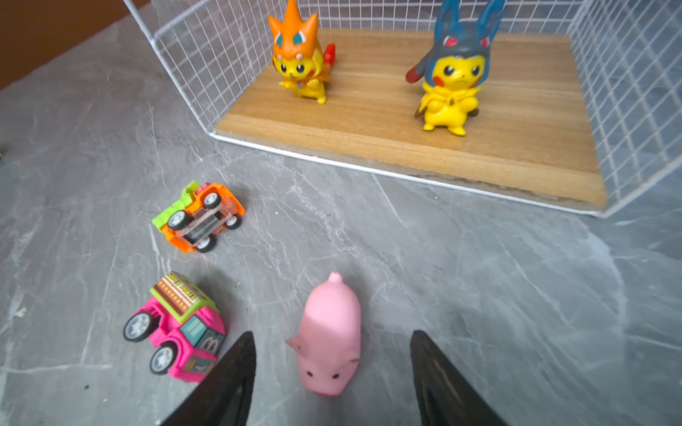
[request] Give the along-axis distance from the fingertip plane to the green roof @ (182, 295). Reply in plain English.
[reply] The approach-axis offset between the TCP and the green roof @ (182, 295) is 33 mm.
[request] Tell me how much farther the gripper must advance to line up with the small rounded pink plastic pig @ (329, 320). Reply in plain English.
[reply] The approach-axis offset between the TCP and the small rounded pink plastic pig @ (329, 320) is 13 mm.
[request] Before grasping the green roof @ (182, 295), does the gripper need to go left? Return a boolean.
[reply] true
